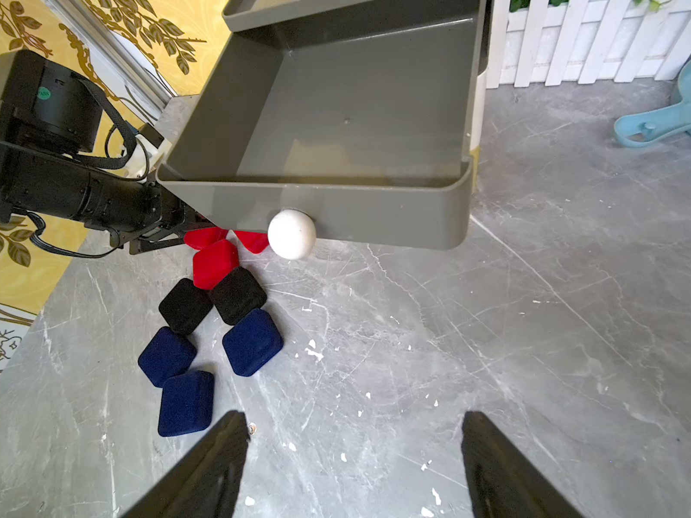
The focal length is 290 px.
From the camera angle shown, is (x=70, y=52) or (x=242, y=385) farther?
(x=70, y=52)

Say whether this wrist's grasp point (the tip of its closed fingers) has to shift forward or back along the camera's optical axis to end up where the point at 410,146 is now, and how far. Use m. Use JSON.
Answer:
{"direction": "forward", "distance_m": 0.115}

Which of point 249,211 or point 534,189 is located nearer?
point 249,211

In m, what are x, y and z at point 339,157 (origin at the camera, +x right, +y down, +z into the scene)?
(-0.004, -0.074, 0.227)

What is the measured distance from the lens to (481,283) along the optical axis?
0.30m

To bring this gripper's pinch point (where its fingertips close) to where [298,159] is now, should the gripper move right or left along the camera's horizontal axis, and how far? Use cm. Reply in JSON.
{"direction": "left", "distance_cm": 4.0}

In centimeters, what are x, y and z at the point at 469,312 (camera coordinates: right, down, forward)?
(12.5, 5.1, 29.3)

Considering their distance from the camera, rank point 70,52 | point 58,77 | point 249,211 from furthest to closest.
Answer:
point 70,52 > point 58,77 > point 249,211

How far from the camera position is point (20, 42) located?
497 mm

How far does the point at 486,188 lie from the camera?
1.125ft

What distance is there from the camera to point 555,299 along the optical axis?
275 mm

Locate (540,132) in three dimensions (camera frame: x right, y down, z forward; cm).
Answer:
(23.6, -14.3, 35.1)

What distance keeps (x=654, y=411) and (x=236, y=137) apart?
0.39 m

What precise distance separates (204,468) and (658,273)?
0.37 metres

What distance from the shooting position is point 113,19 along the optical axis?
1.847 ft

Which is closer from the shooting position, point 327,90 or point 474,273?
point 327,90

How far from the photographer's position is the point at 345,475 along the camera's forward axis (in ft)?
0.88

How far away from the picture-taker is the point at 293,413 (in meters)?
0.30

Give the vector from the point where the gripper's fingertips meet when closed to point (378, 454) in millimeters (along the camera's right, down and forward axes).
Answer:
(29, 117, 172)

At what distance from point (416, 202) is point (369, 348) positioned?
205 millimetres

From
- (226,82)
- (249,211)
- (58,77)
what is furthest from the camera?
(58,77)

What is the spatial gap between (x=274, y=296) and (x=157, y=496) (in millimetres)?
311

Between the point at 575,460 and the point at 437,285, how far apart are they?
17.1 centimetres

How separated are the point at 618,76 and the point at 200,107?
1.498 feet

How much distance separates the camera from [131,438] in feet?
1.16

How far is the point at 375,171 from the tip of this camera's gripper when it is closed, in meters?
0.16

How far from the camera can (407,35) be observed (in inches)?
9.64
